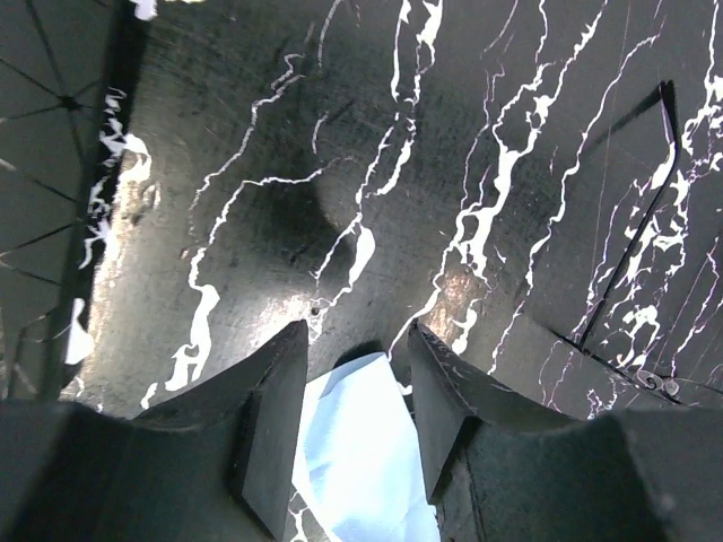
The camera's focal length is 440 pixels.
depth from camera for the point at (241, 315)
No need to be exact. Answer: ~20 cm
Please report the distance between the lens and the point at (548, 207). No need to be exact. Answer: ~22 cm
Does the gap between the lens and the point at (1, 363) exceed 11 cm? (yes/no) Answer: Yes
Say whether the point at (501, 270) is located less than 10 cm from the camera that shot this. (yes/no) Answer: No
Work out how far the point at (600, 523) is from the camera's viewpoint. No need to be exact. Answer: ~4 cm
